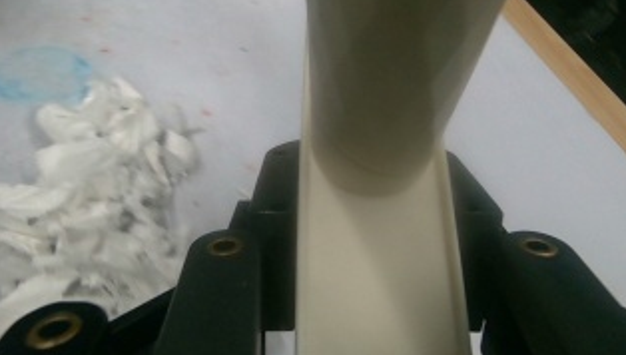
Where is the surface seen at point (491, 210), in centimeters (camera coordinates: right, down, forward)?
(3.5, 0.6, 8.5)

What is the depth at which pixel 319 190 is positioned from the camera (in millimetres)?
84

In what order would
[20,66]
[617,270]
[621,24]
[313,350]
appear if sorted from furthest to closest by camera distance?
[621,24] → [617,270] → [20,66] → [313,350]

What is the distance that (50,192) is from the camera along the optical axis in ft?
0.653

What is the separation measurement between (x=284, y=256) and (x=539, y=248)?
0.146ft

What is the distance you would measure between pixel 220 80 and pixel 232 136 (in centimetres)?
4.4

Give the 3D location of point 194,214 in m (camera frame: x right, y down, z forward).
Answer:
(-0.057, 0.018, 0.212)

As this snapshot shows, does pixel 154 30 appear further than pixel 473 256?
Yes

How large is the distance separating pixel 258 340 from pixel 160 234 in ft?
0.517

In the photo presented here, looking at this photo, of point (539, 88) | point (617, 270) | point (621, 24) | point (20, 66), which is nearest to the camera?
point (20, 66)

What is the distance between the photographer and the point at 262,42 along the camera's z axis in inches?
11.75

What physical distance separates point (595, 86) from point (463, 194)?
0.429 metres

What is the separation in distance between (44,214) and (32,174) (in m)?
0.025

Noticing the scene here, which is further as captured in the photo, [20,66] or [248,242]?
[20,66]

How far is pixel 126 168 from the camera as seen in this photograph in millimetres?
215

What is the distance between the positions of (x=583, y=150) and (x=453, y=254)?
317 mm

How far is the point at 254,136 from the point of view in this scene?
251mm

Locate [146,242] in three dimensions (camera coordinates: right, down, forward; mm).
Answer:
(-73, 29, 194)

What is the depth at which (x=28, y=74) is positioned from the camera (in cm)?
23.2

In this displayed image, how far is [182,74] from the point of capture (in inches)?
10.32

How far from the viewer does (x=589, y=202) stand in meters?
0.300

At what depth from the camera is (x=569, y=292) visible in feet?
0.201
